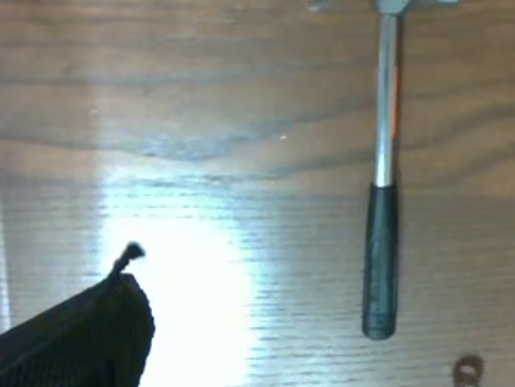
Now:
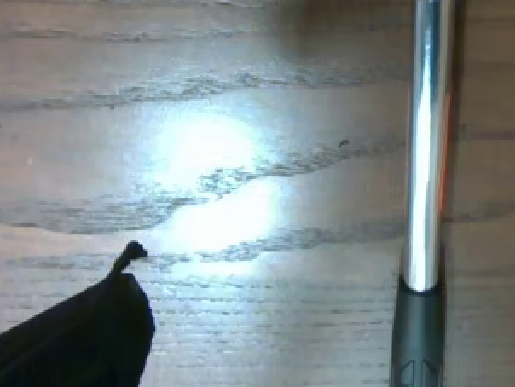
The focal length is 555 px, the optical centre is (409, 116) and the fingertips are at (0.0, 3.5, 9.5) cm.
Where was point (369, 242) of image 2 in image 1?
[350, 166]
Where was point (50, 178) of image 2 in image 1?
[171, 124]
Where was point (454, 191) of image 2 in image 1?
[401, 131]
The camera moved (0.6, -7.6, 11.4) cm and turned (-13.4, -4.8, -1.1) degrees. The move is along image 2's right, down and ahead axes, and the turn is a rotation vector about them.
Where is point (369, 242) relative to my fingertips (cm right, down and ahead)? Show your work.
Match in image 1: (350, 166)
Lens distortion: small
Without the rotation = (350, 166) rotated by (13.4, 4.8, 1.1) degrees = (397, 35)
Parallax in y = 35 - 242 = -207 px
Pixels from centre = 35 - 116 = -81 px
Depth = (focal length × move down - pixels from centre × move ahead) / parallax = (555 × (-7.6) - (-81) × 11.4) / (-207) = (-4218 - (-923.4)) / (-207) = -3294.6 / (-207) = 15.9 cm
Right of the camera = (x - centre x) × depth / focal length = (369 - 409) × 15.9 / 555 = -1.1 cm
Down from the camera = (y - centre y) × depth / focal length = (242 - 116) × 15.9 / 555 = 3.6 cm
From the fingertips = (right, down, depth) - fingertips = (-1.1, 3.6, 15.9) - (0.0, 3.5, 9.5) = (-1.1, 0.1, 6.4) cm
Between the fingers? no
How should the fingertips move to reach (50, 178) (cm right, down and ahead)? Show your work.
Match in image 1: (171, 124)
Lens distortion: small
Without the rotation = (171, 124) rotated by (13.4, 4.8, 1.1) degrees = (220, -10)
Parallax in y = -10 - 178 = -188 px
Pixels from centre = -10 - 116 = -126 px
Depth = (focal length × move down - pixels from centre × move ahead) / parallax = (555 × (-7.6) - (-126) × 11.4) / (-188) = (-4218 - (-1436.4)) / (-188) = -2781.6 / (-188) = 14.8 cm
Right of the camera = (x - centre x) × depth / focal length = (50 - 409) × 14.8 / 555 = -9.6 cm
Down from the camera = (y - centre y) × depth / focal length = (178 - 116) × 14.8 / 555 = 1.7 cm
From the fingertips = (right, down, depth) - fingertips = (-9.6, 1.7, 14.8) - (0.0, 3.5, 9.5) = (-9.6, -1.8, 5.3) cm
Between the fingers? no
